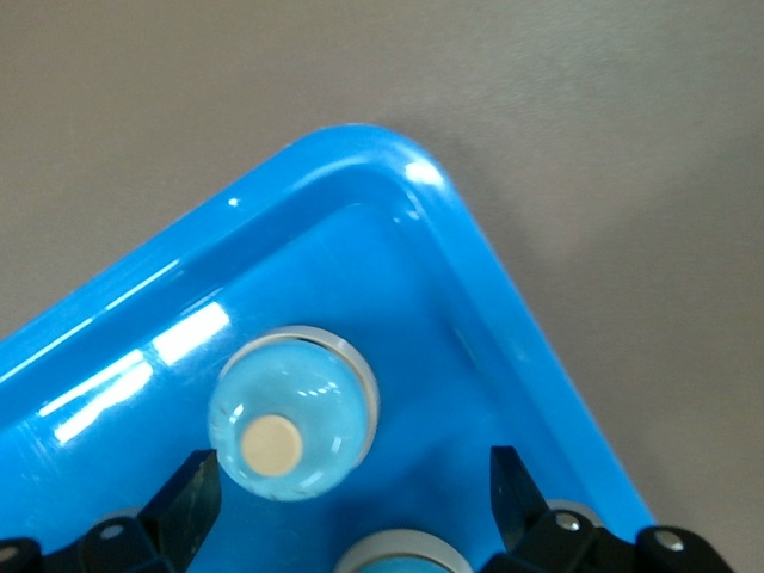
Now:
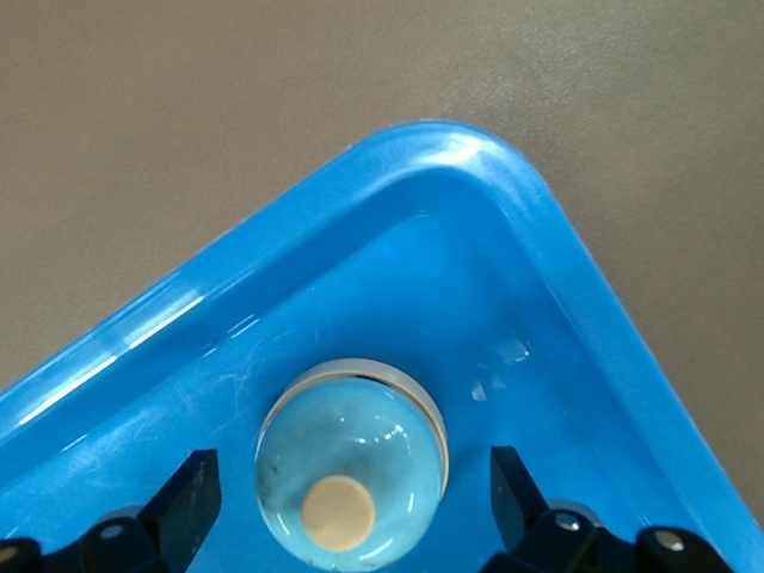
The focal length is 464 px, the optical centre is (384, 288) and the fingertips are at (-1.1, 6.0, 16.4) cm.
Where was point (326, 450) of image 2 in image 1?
[266, 395]
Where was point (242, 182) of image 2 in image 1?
[208, 171]
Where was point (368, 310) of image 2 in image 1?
[315, 286]
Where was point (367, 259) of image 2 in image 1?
[313, 241]
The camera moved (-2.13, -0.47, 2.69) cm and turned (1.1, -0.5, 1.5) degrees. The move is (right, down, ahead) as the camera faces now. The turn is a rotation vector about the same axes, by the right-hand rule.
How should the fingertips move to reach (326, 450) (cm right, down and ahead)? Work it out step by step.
In image 1: (266, 395)
Lens distortion: small
Corrected for the turn = (266, 395) rotated by (-1.1, 0.5, -1.5) degrees = (273, 407)
Shift in x = 273 − 326 = -53 px
Pixels from centre = 273 − 384 = -111 px
Depth = (focal length × move right − pixels from centre × move ahead) ÷ shift = (464 × (-2.13) − (-111) × 2.69) ÷ (-53) = (-988.32 − (-298.59)) ÷ (-53) = -689.73 ÷ (-53) = 13.0 cm
Right of the camera = (x − centre x) × depth ÷ focal length = (326 − 384) × 13.0 ÷ 464 = -1.6 cm
Down from the camera = (y − centre y) × depth ÷ focal length = (450 − 288) × 13.0 ÷ 464 = 4.5 cm
From the fingertips = (right, down, depth) − fingertips = (-1.6, 4.5, 13.0) − (-1.1, 6.0, 16.4) = (-0.5, -1.5, -3.4) cm
Between the fingers? maybe
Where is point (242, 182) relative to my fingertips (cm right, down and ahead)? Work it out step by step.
In image 1: (208, 171)
Lens distortion: small
Corrected for the turn = (208, 171) rotated by (-1.1, 0.5, -1.5) degrees = (211, 185)
Shift in x = 211 − 242 = -31 px
Pixels from centre = 211 − 384 = -173 px
Depth = (focal length × move right − pixels from centre × move ahead) ÷ shift = (464 × (-2.13) − (-173) × 2.69) ÷ (-31) = (-988.32 − (-465.37)) ÷ (-31) = -522.95 ÷ (-31) = 16.9 cm
Right of the camera = (x − centre x) × depth ÷ focal length = (242 − 384) × 16.9 ÷ 464 = -5.2 cm
Down from the camera = (y − centre y) × depth ÷ focal length = (182 − 288) × 16.9 ÷ 464 = -3.9 cm
From the fingertips = (right, down, depth) − fingertips = (-5.2, -3.9, 16.9) − (-1.1, 6.0, 16.4) = (-4.1, -9.9, 0.5) cm
Between the fingers? no
